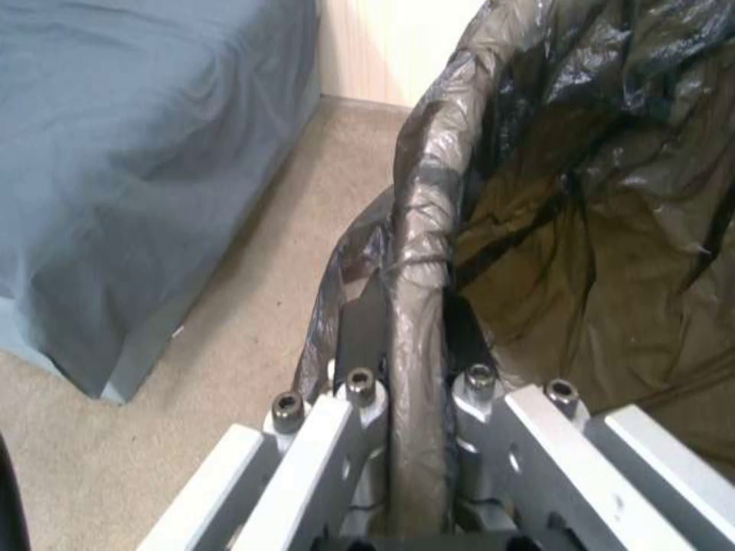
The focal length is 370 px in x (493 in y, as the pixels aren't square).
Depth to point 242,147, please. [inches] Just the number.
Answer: 25.1
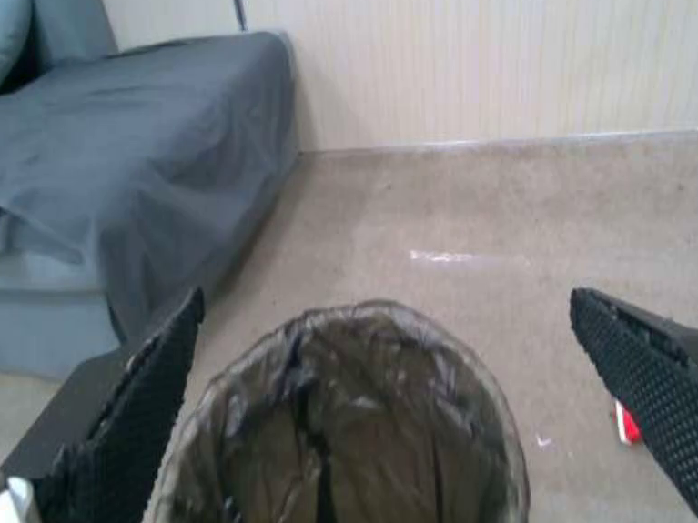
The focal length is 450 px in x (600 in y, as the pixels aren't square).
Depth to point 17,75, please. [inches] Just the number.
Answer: 49.0
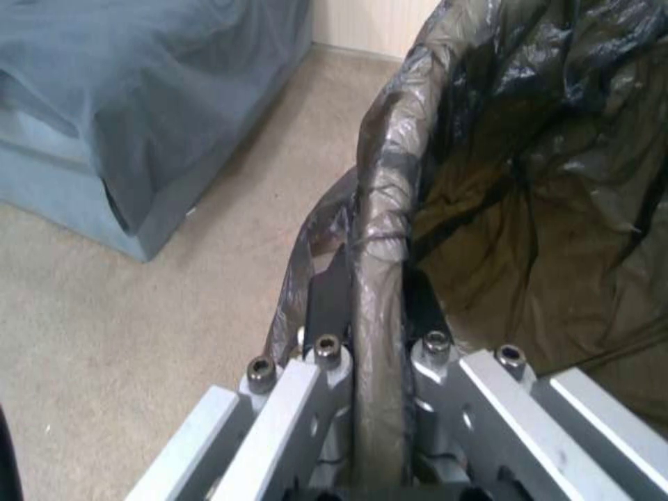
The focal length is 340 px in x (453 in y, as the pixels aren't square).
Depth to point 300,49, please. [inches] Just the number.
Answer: 38.0
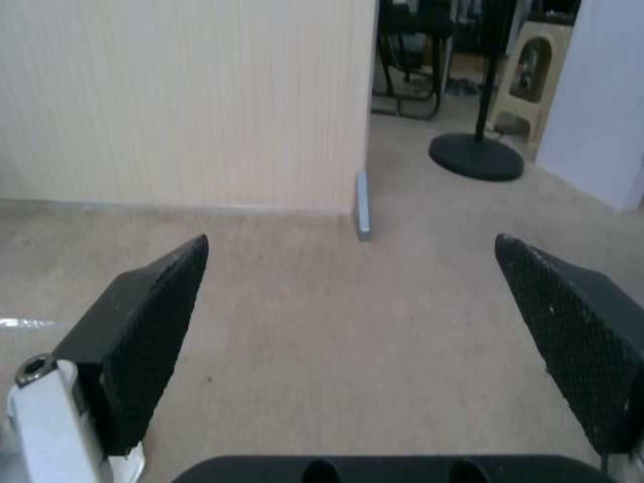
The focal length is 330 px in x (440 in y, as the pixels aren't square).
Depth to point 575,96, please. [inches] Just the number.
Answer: 48.4
